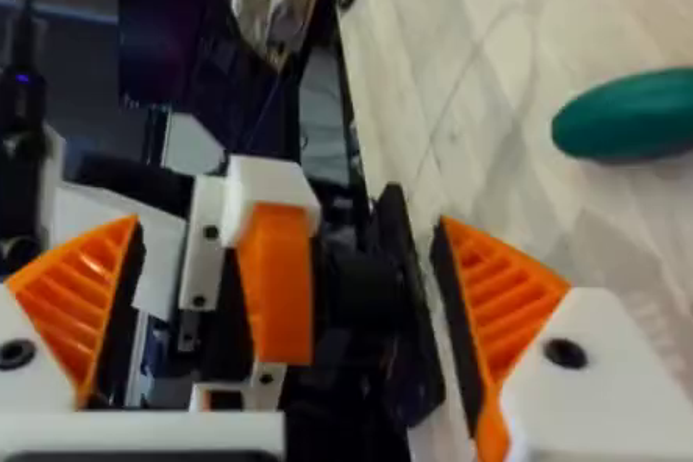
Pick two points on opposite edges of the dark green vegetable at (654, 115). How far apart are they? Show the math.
Real span ≈ 3.5 cm
Opposite edges: (648, 73), (661, 156)
Span in the image = √((661 - 648)² + (156 - 73)²) = 84 px
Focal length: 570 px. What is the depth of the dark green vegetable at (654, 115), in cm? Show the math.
Depth = focal length × real span / span in the image = 570 × 3.5 / 84 = 23.8 cm
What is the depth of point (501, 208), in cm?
36.2
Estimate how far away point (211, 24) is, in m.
1.01
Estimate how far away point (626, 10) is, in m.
0.28
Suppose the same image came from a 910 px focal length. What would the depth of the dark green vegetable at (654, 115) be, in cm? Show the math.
Depth = focal length × real span / span in the image = 910 × 3.5 / 84 = 37.9 cm
